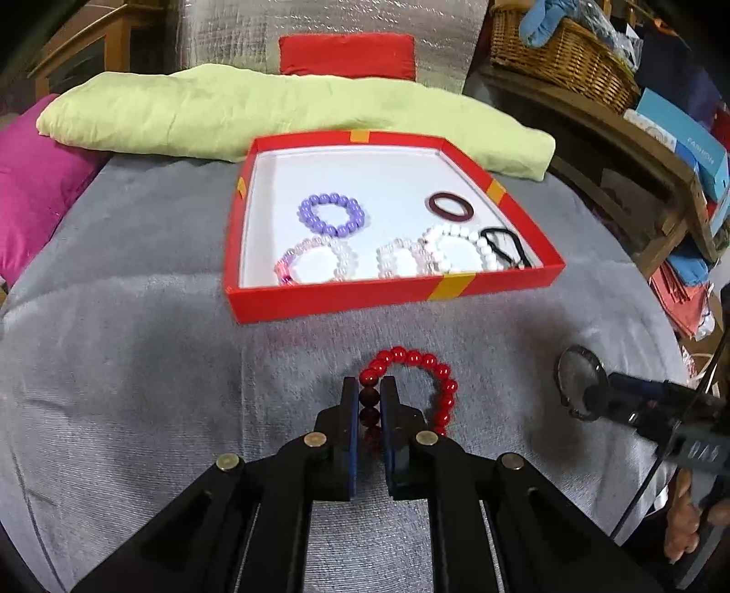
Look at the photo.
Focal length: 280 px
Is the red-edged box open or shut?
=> Open
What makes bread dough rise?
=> Yeast
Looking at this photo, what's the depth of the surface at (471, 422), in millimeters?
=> About 138mm from the camera.
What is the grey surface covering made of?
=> Fabric
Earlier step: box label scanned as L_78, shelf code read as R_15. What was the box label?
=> L_78
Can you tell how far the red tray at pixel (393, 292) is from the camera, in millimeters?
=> It's 169mm away.
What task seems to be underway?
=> Sorting bracelets into a box
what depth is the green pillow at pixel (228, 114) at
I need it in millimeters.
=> About 248mm from the camera.
